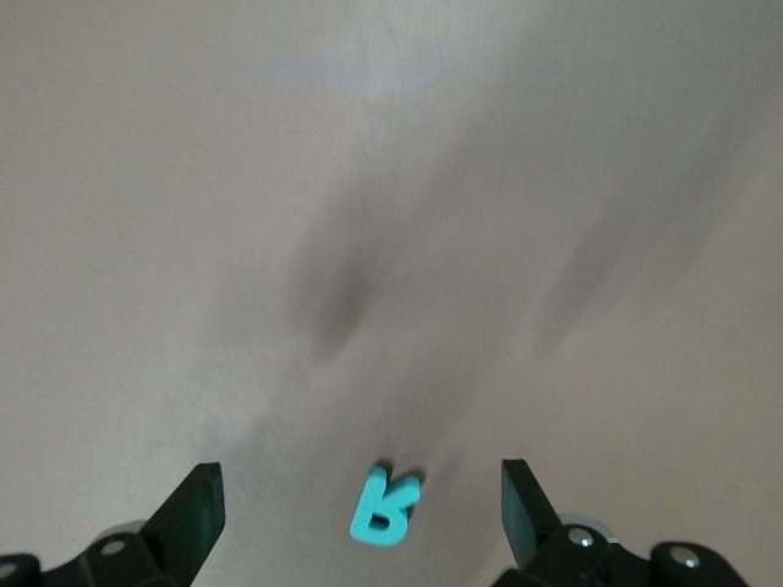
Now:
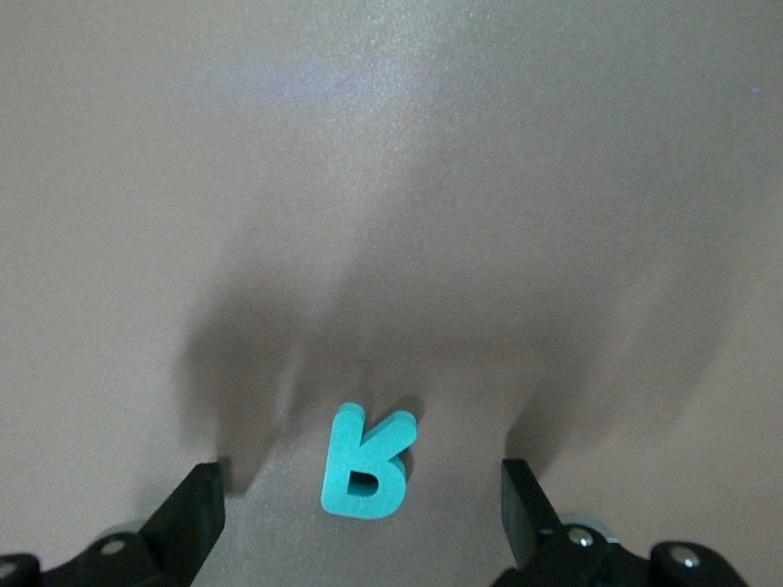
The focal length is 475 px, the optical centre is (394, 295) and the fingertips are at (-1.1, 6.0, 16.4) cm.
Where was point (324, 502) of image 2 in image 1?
[352, 530]
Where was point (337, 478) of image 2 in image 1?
[362, 518]
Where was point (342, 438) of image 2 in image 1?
[369, 492]
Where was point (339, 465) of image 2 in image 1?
[365, 510]
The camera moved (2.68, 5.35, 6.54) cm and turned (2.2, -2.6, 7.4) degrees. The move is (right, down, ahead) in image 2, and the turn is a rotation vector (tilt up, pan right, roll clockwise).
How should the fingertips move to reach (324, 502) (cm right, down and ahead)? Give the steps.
In image 1: (352, 530)
Lens distortion: small
With the camera's turn undone = (352, 530) rotated by (-2.2, 2.6, -7.4) degrees = (405, 555)
Parallax in x = 405 - 324 = 81 px
Pixels from centre = 405 - 394 = 11 px
Depth = (focal length * move right - pixels from centre * move ahead) / parallax = (475 * 2.68 - 11 * 6.54) / 81 = (1273 - 71.94) / 81 = 1201.06 / 81 = 14.8 cm
Right of the camera = (x - centre x) * depth / focal length = (324 - 394) * 14.8 / 475 = -2.2 cm
Down from the camera = (y - centre y) * depth / focal length = (502 - 295) * 14.8 / 475 = 6.4 cm
Offset = (right, down, depth) - fingertips = (-2.2, 6.4, 14.8) - (-1.1, 6.0, 16.4) = (-1.1, 0.4, -1.6) cm
Between the fingers? yes
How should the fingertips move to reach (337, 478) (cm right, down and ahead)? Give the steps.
In image 1: (362, 518)
Lens distortion: small
With the camera's turn undone = (362, 518) rotated by (-2.2, 2.6, -7.4) degrees = (414, 541)
Parallax in x = 414 - 337 = 77 px
Pixels from centre = 414 - 394 = 20 px
Depth = (focal length * move right - pixels from centre * move ahead) / parallax = (475 * 2.68 - 20 * 6.54) / 77 = (1273 - 130.8) / 77 = 1142.2 / 77 = 14.8 cm
Right of the camera = (x - centre x) * depth / focal length = (337 - 394) * 14.8 / 475 = -1.8 cm
Down from the camera = (y - centre y) * depth / focal length = (478 - 295) * 14.8 / 475 = 5.7 cm
Offset = (right, down, depth) - fingertips = (-1.8, 5.7, 14.8) - (-1.1, 6.0, 16.4) = (-0.7, -0.3, -1.6) cm
Between the fingers? yes
